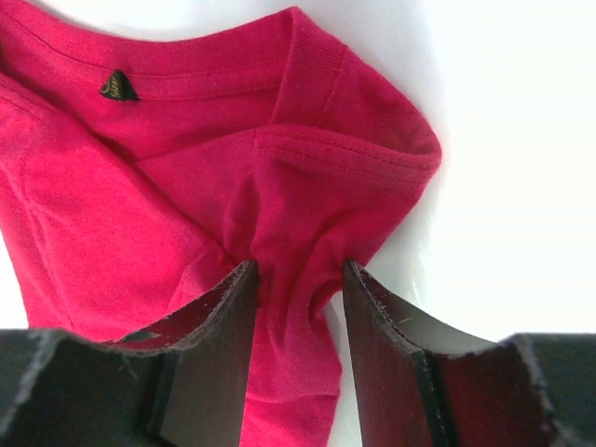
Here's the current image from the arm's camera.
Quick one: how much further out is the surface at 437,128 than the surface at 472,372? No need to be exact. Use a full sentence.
Seen from the camera, the surface at 437,128 lies further off than the surface at 472,372 by about 95 millimeters.

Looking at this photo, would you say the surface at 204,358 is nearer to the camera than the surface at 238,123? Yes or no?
Yes.

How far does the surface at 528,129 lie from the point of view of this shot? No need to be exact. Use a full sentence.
Looking through the camera, the surface at 528,129 is about 127 millimeters away.

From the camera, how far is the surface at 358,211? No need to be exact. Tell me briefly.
The surface at 358,211 is at a depth of 143 millimeters.

